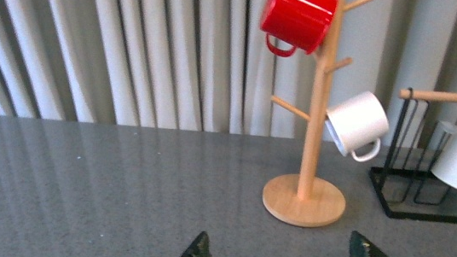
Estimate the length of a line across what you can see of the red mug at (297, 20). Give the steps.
Actual size ≈ 7.3 cm
Edge pixels: (265, 7), (326, 32)
Size in pixels = √((326 - 265)² + (32 - 7)²) = 66 px
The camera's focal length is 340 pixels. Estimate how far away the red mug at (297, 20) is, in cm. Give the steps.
Depth = focal length × actual size / size in pixels = 340 × 7.3 / 66 = 37.6 cm
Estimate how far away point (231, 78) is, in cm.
68.6
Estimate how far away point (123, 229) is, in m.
0.46
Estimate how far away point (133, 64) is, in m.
0.68
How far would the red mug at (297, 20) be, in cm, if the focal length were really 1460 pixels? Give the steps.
Depth = focal length × actual size / size in pixels = 1460 × 7.3 / 66 = 161.5 cm
